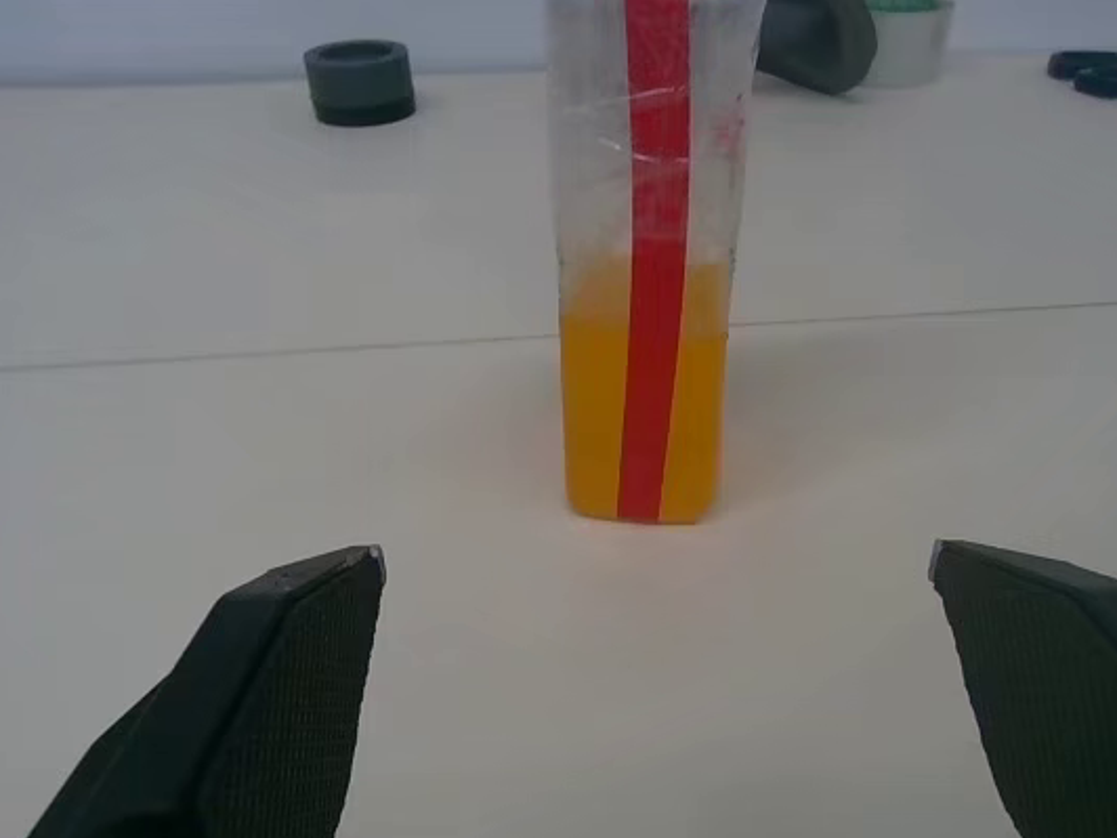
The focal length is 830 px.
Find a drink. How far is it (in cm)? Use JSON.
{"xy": [607, 419], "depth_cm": 20.5}
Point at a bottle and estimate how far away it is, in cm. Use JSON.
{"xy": [645, 267], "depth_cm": 18.4}
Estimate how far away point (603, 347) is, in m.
0.195
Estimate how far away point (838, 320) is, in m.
0.307
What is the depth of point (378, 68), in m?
0.477
